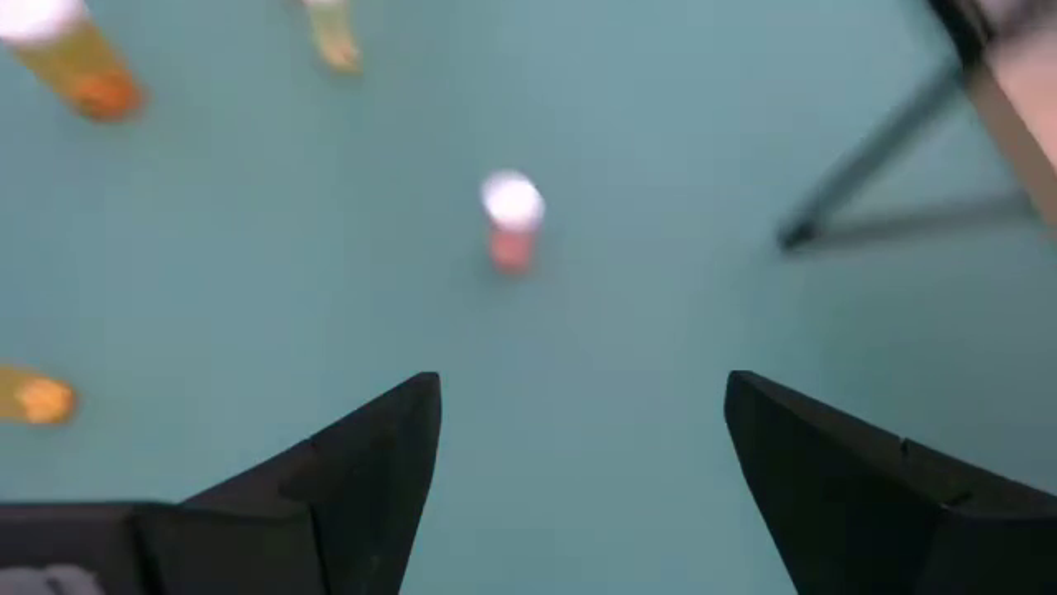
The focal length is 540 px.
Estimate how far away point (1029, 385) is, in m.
0.30
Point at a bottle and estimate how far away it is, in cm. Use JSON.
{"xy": [50, 33], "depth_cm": 27.4}
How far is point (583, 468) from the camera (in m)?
0.27
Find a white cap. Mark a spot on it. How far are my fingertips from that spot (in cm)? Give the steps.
Where the fingertips would meet: at (583, 390), depth ~ 10.9 cm
White cap: at (516, 207), depth ~ 25.4 cm
Forward = object depth - fingertip depth = 25.4 - 10.9 = 14.5 cm
Right of the fingertips ~ -1.8 cm
Down from the fingertips ~ -6.2 cm
Distance = sqrt(forward**2 + right**2 + down**2) = sqrt(14.5**2 + (-1.8)**2 + (-6.2)**2) = 15.9 cm
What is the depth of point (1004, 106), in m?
0.19
